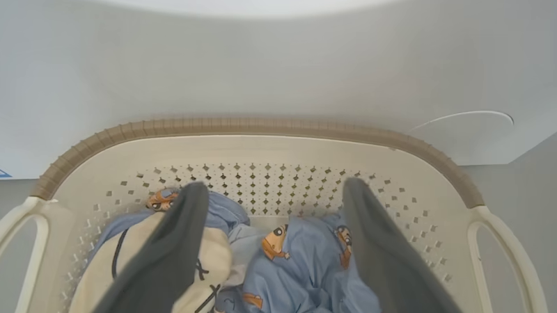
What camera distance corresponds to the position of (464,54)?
19.8 cm

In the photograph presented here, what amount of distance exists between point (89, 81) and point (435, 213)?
0.243m

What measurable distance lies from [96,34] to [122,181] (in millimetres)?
119

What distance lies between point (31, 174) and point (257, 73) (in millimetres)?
245

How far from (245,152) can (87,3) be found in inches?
5.58

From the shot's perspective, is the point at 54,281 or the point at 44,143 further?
the point at 44,143

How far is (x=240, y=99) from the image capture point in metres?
0.226

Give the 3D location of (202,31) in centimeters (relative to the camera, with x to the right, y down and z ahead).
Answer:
(-3.9, -6.4, 17.3)

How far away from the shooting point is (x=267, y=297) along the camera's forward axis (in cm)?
28.1

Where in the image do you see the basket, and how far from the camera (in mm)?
[258, 129], 243 mm

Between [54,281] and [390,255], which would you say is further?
[54,281]

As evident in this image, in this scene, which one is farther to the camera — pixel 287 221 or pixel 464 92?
pixel 287 221

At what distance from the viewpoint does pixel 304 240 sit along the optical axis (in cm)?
29.3

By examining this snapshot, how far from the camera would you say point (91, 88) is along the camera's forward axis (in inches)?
8.01

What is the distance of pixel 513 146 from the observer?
320mm

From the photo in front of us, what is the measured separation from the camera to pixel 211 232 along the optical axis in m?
0.284

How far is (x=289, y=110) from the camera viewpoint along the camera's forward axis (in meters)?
0.243

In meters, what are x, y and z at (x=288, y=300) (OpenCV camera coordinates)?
(0.008, 0.111, 0.276)
